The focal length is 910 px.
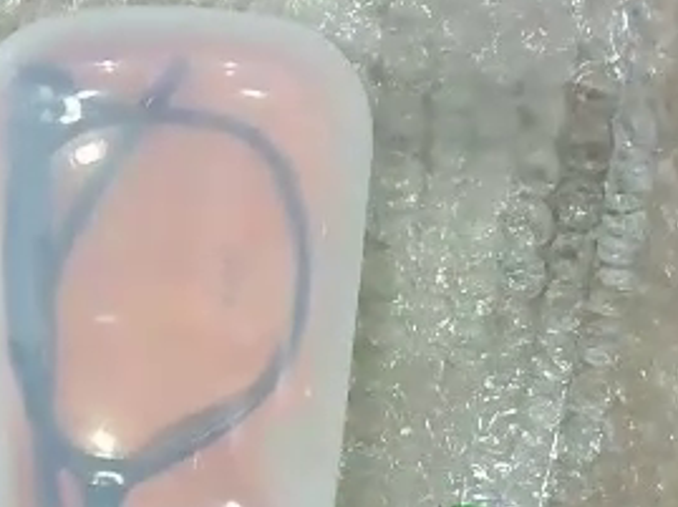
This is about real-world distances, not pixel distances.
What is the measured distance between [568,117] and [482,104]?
16mm

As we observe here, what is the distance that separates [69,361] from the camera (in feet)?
0.455

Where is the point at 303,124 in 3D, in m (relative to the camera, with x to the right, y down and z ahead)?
(-0.005, -0.019, 0.137)

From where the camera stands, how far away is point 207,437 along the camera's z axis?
0.489 feet

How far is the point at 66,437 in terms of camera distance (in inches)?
5.58

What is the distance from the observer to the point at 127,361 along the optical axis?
0.142 metres

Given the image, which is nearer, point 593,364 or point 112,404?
point 112,404

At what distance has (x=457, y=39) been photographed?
0.517ft

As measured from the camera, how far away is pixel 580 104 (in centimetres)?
16.2

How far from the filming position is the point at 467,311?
0.171m

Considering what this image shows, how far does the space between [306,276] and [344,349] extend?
1.5 centimetres

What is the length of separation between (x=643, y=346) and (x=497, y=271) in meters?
0.032

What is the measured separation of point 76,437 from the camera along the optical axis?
0.142m

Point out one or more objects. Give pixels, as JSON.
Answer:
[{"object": "pale pink glasses case", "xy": [165, 430]}]

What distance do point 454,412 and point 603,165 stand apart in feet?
0.181

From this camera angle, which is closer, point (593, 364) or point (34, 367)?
point (34, 367)

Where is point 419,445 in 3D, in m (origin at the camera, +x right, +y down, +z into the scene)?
(0.016, 0.037, 0.177)
